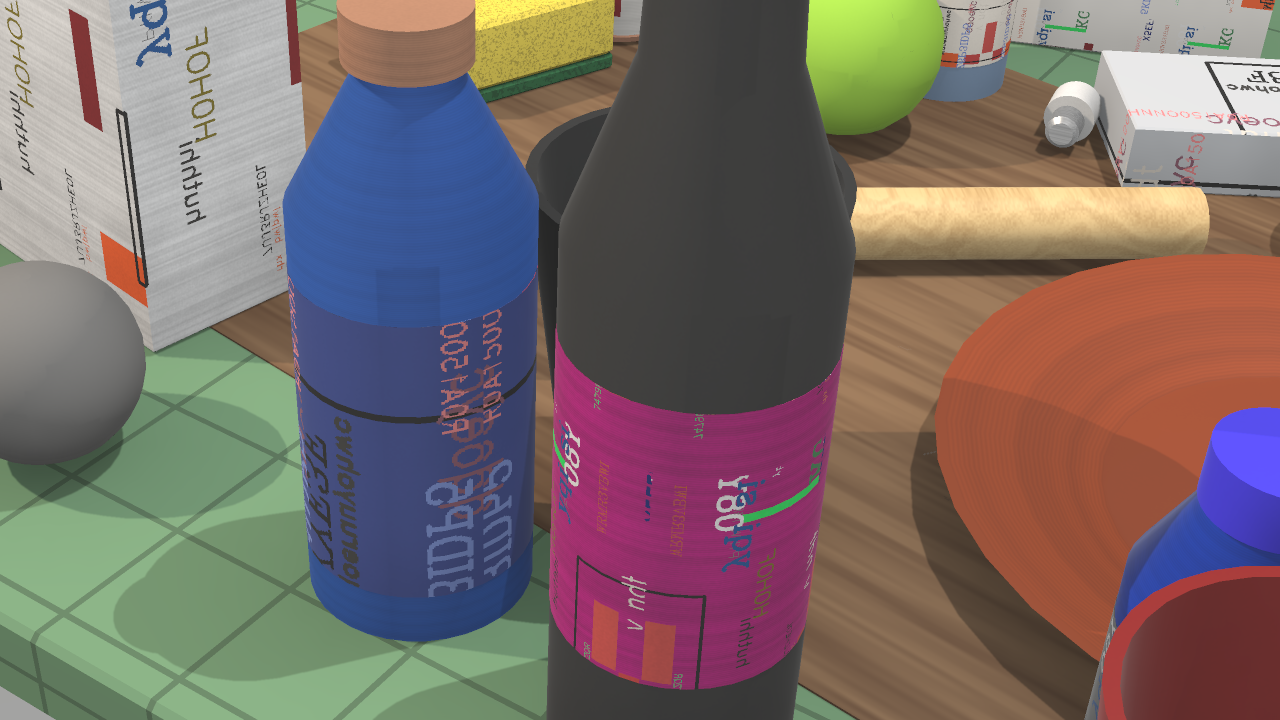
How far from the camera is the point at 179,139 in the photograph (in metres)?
0.53

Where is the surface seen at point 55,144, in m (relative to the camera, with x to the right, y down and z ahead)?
(-0.177, -0.065, 0.550)

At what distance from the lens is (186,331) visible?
56.7 cm

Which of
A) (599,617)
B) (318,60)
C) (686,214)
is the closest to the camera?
(686,214)

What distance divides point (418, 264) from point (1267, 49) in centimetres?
51.4

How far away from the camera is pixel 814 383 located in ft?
1.20

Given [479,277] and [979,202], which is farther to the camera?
[979,202]

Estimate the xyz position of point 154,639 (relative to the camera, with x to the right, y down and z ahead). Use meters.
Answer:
(-0.123, 0.071, 0.460)

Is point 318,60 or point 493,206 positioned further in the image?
point 318,60

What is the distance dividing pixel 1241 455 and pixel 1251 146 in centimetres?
34.5

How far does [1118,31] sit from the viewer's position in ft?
2.52

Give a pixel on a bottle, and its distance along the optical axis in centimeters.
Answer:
[414, 332], 41.0 centimeters

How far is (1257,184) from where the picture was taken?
2.207ft

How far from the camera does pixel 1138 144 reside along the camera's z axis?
66.4cm

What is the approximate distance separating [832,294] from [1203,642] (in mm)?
94

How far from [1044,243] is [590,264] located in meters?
0.30

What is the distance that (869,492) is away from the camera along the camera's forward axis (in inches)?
20.54

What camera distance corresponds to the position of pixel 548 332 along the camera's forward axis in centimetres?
47.1
